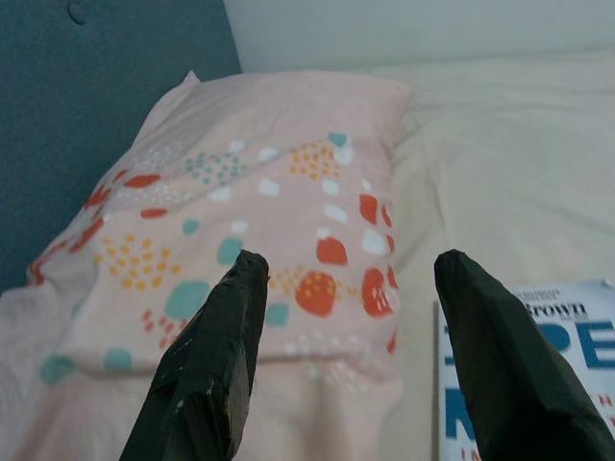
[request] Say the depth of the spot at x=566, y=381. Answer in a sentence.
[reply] Looking through the camera, the spot at x=566, y=381 is about 6.2 cm away.
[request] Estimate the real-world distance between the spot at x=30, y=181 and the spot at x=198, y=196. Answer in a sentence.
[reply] In the real scene, the spot at x=30, y=181 and the spot at x=198, y=196 are separated by 19.1 cm, point to point.
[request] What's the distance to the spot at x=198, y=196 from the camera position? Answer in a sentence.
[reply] The distance between the lens and the spot at x=198, y=196 is 32.4 cm.
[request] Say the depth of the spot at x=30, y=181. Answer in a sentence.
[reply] Seen from the camera, the spot at x=30, y=181 lies at a depth of 38.1 cm.
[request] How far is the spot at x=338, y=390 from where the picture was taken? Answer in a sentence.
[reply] The camera's distance to the spot at x=338, y=390 comes out to 22.6 cm.
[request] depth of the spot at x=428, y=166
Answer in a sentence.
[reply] The estimated depth of the spot at x=428, y=166 from the camera is 55.7 cm.
